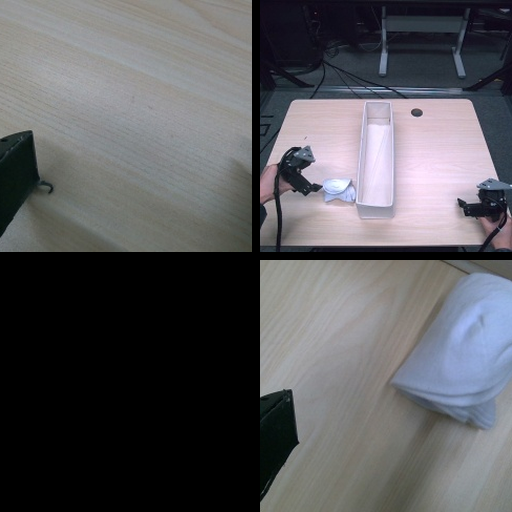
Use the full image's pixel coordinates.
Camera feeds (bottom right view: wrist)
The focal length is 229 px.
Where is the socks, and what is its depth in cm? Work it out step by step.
Position in the image: (472, 347)
Edge pixels: (437, 410), (510, 281)
Apparent span = √((510 − 437)² + (410 − 281)²) = 148 px
Actual span ≈ 8.7 cm
Depth = focal length × actual span ÷ apparent span = 229 × 8.7 ÷ 148 = 13.5 cm
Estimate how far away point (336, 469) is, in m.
0.164
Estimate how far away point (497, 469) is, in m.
0.160
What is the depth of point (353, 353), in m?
0.181
